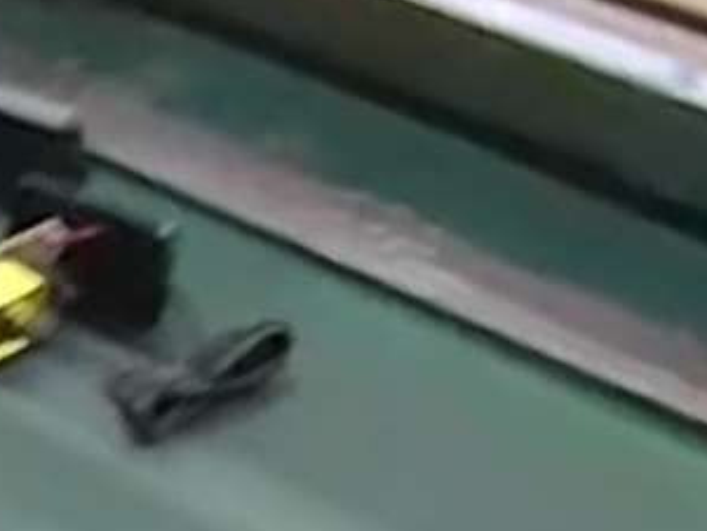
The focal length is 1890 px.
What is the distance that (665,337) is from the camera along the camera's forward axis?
0.735 metres

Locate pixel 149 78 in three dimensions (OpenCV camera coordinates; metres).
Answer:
(-0.096, -0.087, 0.885)

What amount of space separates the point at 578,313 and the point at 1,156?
241mm

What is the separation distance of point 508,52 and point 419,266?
0.192 meters

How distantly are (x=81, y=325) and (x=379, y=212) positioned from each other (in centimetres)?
14.7

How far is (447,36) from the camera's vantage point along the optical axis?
924mm

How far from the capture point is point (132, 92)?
2.853ft

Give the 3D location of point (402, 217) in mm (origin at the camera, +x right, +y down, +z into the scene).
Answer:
(20, -20, 780)

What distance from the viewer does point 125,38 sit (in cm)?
93.4

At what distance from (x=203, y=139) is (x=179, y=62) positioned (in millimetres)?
87

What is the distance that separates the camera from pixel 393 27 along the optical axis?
0.930 m

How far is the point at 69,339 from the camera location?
68.8cm

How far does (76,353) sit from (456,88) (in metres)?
0.311

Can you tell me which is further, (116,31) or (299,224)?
(116,31)

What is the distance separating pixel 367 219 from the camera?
77.9 cm

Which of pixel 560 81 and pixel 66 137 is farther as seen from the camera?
pixel 560 81

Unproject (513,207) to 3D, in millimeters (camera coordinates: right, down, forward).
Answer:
(66, -24, 794)

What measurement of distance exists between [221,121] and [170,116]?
0.078ft

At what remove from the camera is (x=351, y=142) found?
2.724 ft

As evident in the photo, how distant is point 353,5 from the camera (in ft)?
3.058
